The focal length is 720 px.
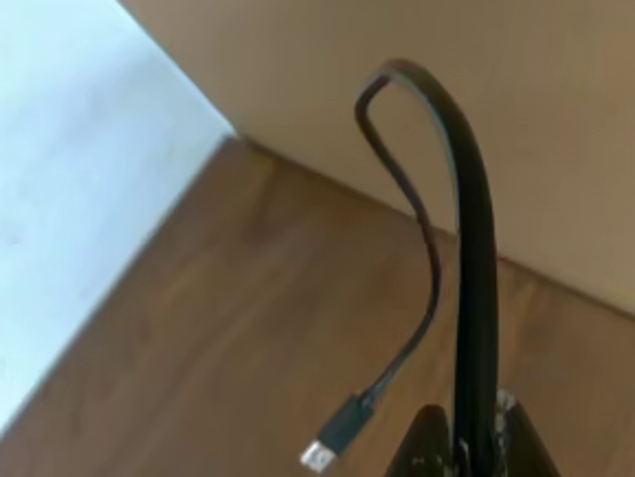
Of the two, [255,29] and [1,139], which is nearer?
[255,29]

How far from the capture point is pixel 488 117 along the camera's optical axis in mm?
363

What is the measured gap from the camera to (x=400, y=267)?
570 mm

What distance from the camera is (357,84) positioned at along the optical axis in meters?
0.428

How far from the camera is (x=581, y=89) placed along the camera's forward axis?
291 mm

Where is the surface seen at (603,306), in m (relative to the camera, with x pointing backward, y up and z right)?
(-0.495, -0.050, 0.208)

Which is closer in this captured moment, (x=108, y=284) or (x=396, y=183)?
(x=396, y=183)

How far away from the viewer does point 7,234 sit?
1.859ft

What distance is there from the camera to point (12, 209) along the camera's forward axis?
562 mm

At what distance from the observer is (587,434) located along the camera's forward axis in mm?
463

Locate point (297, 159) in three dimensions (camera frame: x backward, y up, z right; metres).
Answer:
(-0.642, 0.070, -0.015)

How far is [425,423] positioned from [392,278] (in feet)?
1.589

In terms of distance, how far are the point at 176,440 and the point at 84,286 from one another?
0.512 feet

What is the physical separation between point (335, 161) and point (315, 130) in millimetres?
44

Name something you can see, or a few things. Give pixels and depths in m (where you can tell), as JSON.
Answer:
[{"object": "small plug", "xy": [324, 456], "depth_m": 0.516}, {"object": "thin black cord", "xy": [466, 262]}]

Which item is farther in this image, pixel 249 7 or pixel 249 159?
pixel 249 159

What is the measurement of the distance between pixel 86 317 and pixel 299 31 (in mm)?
355

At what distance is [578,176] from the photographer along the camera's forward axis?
1.175 feet
